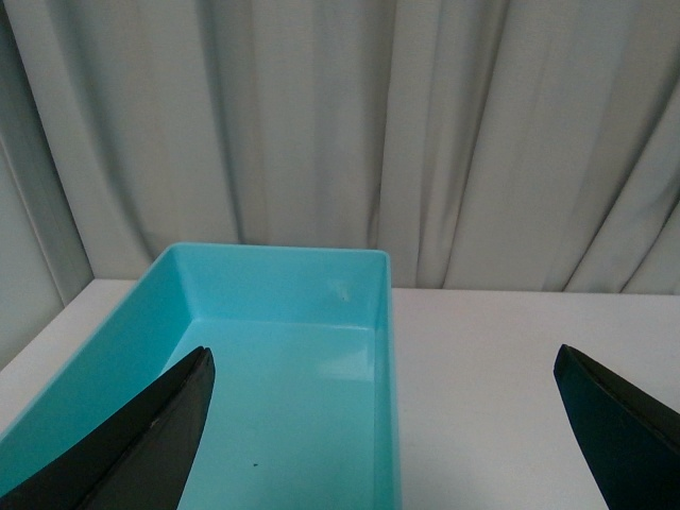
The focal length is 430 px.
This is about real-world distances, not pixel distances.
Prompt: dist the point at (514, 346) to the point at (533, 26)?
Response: About 32.6 cm apart.

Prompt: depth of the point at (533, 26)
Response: 37.5 cm or so.

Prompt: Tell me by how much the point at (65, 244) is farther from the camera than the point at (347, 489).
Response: My estimate is 17.6 cm.

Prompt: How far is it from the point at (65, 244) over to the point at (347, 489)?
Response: Roughly 42.7 cm in a straight line.

